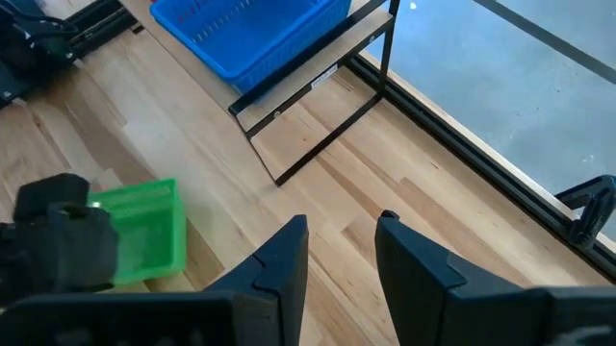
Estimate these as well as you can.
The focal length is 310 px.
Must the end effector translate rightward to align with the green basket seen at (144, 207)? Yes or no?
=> No
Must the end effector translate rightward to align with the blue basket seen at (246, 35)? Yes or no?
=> No
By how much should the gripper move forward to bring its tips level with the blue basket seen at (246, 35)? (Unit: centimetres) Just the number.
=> 25.5
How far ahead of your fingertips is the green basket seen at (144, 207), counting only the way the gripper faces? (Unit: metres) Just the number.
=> 0.276
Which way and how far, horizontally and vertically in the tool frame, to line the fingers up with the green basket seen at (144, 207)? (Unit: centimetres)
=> 23.9 to the left; 13.2 down
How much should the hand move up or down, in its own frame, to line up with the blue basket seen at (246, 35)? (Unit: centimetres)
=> 7.7 up
